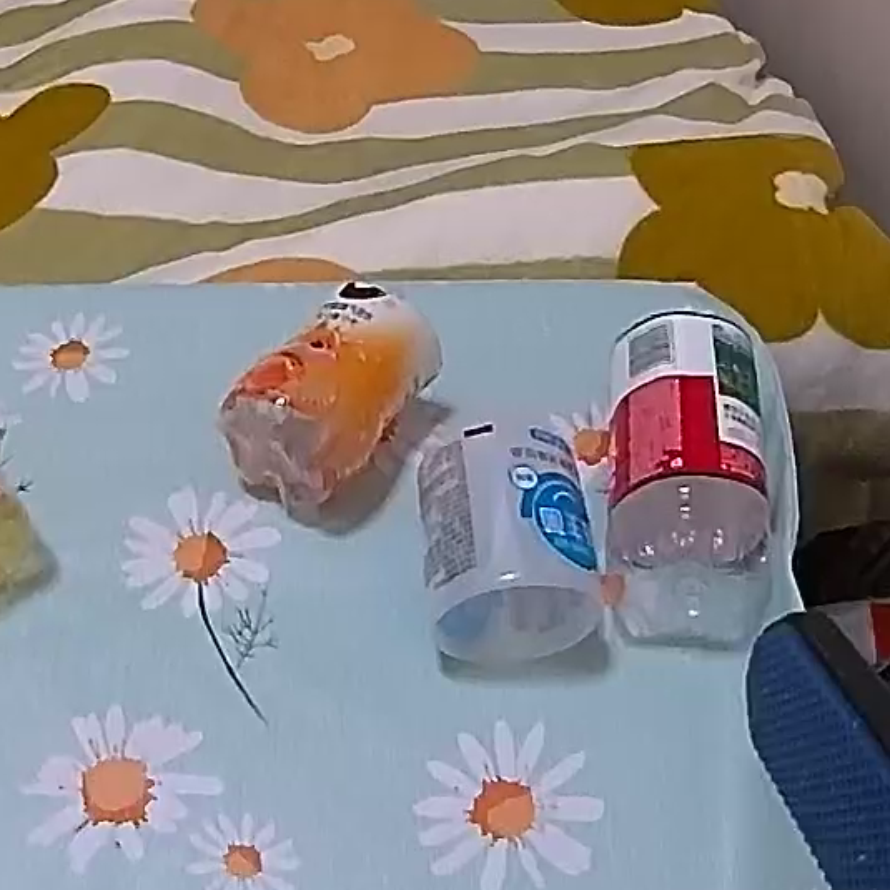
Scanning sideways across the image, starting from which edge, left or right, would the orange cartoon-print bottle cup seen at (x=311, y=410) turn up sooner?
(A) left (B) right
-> A
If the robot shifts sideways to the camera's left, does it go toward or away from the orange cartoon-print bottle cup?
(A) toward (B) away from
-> A
